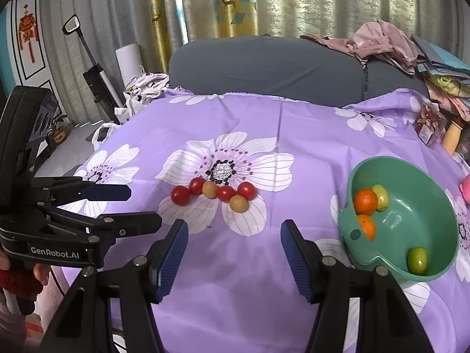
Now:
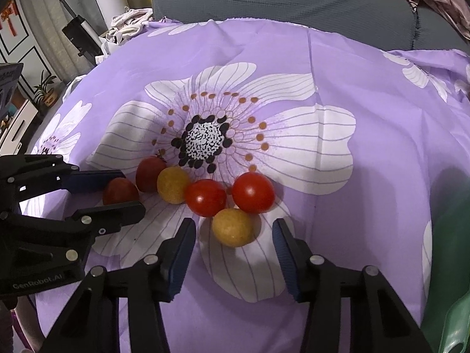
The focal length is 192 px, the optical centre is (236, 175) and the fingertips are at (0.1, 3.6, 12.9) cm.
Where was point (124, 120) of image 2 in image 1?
[178, 159]
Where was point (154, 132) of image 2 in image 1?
[195, 167]
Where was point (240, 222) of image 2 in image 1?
[241, 202]
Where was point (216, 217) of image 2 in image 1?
[230, 200]
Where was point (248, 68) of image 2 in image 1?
[242, 135]
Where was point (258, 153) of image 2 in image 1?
[248, 176]
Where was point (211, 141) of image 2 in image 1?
[226, 171]
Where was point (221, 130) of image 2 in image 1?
[230, 166]
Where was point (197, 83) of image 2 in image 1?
[217, 144]
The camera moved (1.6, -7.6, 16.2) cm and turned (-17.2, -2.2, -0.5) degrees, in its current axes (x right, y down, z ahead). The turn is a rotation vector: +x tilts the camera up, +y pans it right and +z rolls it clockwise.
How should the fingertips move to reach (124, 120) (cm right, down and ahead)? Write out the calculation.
Same point in image 1: (178, 159)
Lens distortion: too large to triangulate
Depth by eye ≈ 16.0 cm
Right of the camera ≈ -11.0 cm
Down from the camera ≈ -5.3 cm
Offset = (right, down, depth) − fingertips = (-11.0, -5.3, 16.0) − (0.1, 3.6, 12.9) = (-11.1, -8.9, 3.1) cm
Would closing now pinch that exact spot? no
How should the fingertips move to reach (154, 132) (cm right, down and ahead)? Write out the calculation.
Same point in image 1: (195, 167)
Lens distortion: too large to triangulate
Depth by eye ≈ 16.3 cm
Right of the camera ≈ -7.6 cm
Down from the camera ≈ -4.0 cm
Offset = (right, down, depth) − fingertips = (-7.6, -4.0, 16.3) − (0.1, 3.6, 12.9) = (-7.7, -7.6, 3.4) cm
Would closing now pinch that exact spot? no
